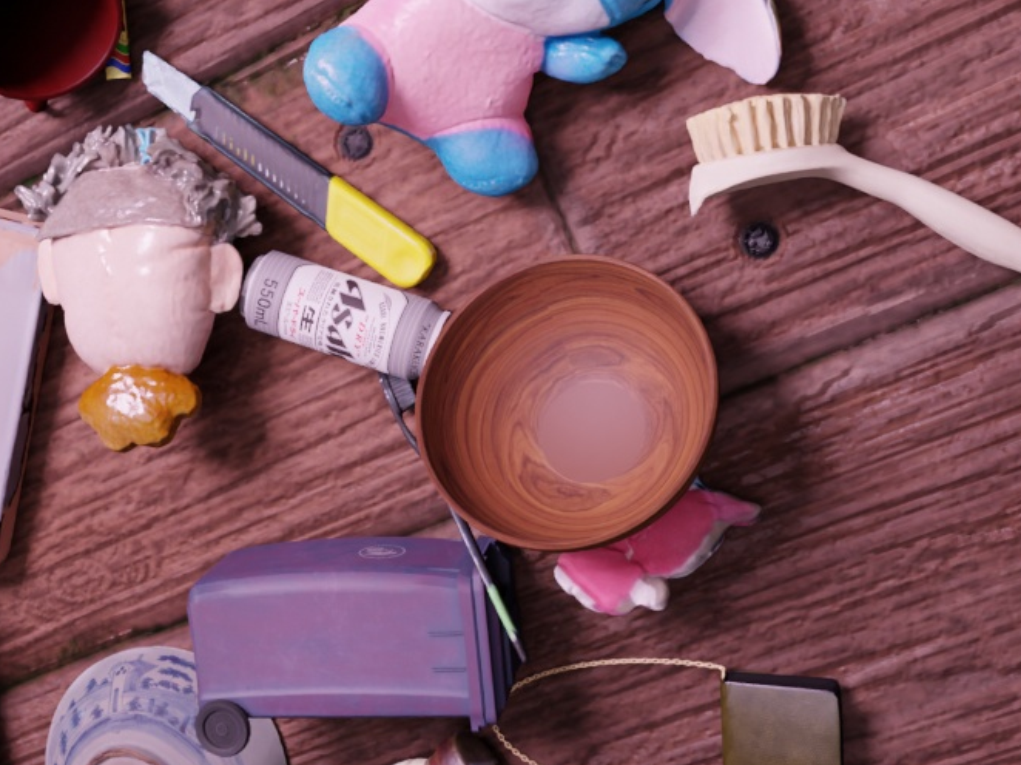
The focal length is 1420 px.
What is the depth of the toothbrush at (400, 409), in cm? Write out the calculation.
Opposite edges: (392, 373), (517, 657)
Real size across the view ≈ 15.3 cm
Size in the image = √((517 - 392)² + (657 - 373)²) = 310 px
Distance = focal length × real size / size in the image = 1420 × 15.3 / 310 = 70.1 cm
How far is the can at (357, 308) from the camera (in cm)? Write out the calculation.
Opposite edges: (244, 281), (432, 344)
Real size across the view ≈ 10.4 cm
Size in the image = √((432 - 244)² + (344 - 281)²) = 198 px
Distance = focal length × real size / size in the image = 1420 × 10.4 / 198 = 74.6 cm
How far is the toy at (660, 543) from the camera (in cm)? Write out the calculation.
Opposite edges: (578, 601), (757, 505)
Real size across the view ≈ 10.2 cm
Size in the image = √((757 - 578)² + (601 - 505)²) = 203 px
Distance = focal length × real size / size in the image = 1420 × 10.2 / 203 = 71.3 cm
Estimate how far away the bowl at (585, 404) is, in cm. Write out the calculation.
Opposite edges: (416, 404), (717, 404)
Real size across the view ≈ 14.8 cm
Size in the image = 717 - 416 = 301 px
Distance = focal length × real size / size in the image = 1420 × 14.8 / 301 = 69.8 cm
